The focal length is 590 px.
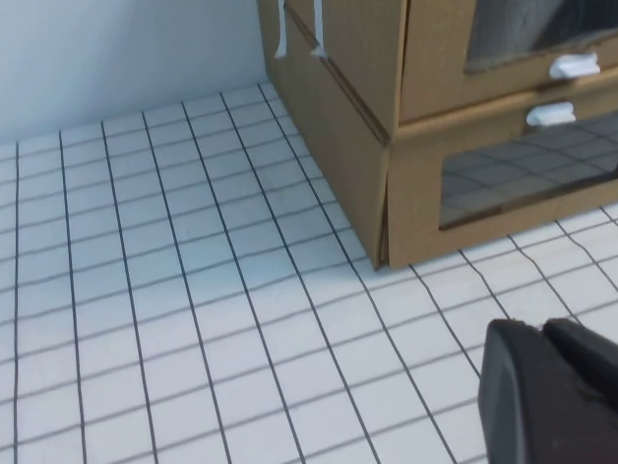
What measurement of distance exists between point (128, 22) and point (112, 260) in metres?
0.25

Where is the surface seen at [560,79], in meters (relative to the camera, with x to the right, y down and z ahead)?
(0.169, -0.103, 0.409)

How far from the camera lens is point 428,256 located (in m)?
0.51

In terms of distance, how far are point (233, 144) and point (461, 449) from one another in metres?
0.39

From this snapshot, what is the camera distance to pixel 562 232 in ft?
1.74

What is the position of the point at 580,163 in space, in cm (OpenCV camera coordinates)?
(23.8, -6.0, 53.2)

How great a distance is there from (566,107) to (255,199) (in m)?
0.28

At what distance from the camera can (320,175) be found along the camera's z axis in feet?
1.96

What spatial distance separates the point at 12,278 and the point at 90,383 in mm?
143

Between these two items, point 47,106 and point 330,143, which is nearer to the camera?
point 330,143

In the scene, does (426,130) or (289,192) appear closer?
(426,130)

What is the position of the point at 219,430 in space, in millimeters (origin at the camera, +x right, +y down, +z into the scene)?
(-63, 139, 419)

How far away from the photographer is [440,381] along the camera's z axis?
437 mm

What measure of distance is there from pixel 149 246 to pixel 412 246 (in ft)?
0.78

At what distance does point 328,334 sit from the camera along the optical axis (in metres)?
0.47

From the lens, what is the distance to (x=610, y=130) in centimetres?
55.1

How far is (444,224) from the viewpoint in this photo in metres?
0.49

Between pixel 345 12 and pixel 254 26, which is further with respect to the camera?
pixel 254 26

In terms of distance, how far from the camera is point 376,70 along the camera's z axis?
0.39 meters

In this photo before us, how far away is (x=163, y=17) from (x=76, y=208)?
219 millimetres

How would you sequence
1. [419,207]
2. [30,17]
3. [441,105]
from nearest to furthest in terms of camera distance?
1. [441,105]
2. [419,207]
3. [30,17]

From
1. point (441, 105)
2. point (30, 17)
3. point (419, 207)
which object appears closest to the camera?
point (441, 105)

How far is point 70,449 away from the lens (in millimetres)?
414
